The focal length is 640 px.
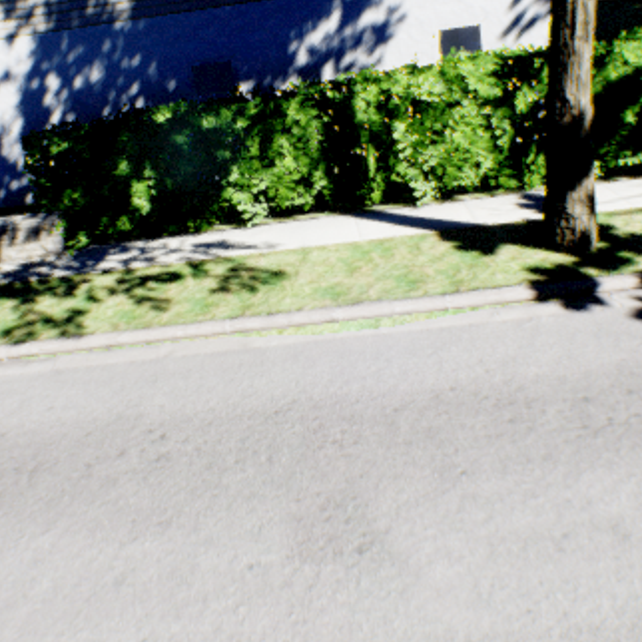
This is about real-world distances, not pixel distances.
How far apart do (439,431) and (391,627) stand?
193 cm

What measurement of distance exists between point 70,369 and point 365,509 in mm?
4098

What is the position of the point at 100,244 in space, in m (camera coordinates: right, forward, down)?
(-3.83, 10.68, -1.35)

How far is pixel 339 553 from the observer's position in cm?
502

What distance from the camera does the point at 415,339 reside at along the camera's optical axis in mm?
7376

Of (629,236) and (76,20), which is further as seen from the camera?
(76,20)

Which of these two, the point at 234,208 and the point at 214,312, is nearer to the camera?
the point at 214,312

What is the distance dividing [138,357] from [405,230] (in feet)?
14.7

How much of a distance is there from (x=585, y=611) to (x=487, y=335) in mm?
3270

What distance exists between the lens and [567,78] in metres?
7.46

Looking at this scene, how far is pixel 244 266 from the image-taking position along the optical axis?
30.4ft

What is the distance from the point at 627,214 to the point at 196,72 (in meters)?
16.7

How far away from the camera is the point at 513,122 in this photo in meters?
10.1

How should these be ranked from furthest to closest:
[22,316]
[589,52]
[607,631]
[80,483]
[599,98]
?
[599,98] > [22,316] > [589,52] > [80,483] > [607,631]

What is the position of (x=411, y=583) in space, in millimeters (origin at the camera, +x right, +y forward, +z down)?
(600, 4766, 1766)

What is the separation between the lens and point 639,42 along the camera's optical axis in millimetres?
10305

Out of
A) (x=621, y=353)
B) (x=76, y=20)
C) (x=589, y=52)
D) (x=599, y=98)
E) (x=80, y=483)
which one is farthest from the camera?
(x=76, y=20)

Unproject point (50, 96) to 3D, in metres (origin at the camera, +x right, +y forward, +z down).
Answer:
(-5.64, 12.37, -4.67)

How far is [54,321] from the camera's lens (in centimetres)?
839

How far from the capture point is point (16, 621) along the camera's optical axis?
4.76 meters

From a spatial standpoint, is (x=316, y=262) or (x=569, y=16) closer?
(x=569, y=16)

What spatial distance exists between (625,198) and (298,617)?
8.12 m

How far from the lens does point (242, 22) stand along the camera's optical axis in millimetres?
11884
